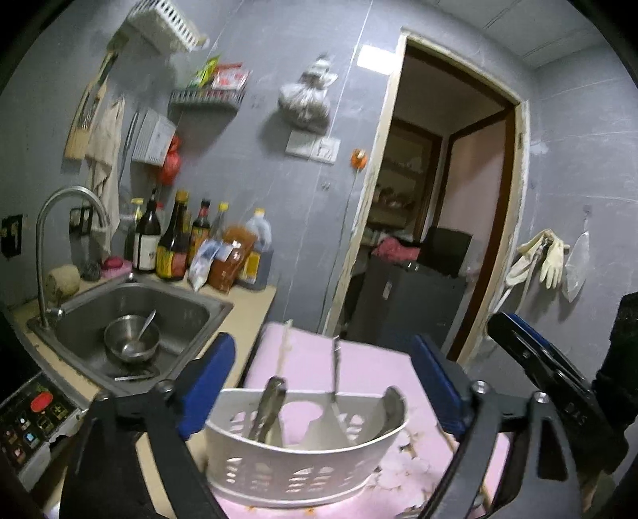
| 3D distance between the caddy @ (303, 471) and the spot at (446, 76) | 212.1 cm |
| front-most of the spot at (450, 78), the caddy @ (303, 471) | the caddy @ (303, 471) |
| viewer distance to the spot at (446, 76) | 120.3 cm |
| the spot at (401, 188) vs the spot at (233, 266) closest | the spot at (233, 266) |
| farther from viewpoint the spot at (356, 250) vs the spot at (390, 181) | the spot at (390, 181) |
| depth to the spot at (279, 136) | 72.6 cm |
